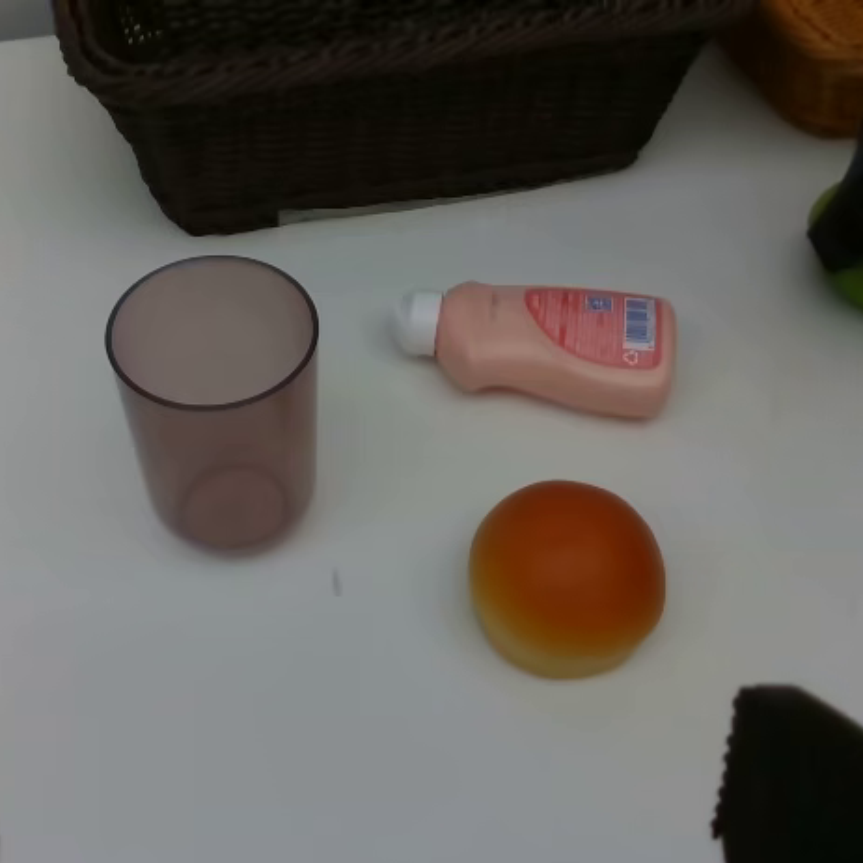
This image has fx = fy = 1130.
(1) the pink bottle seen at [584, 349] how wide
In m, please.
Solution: 0.042 meters
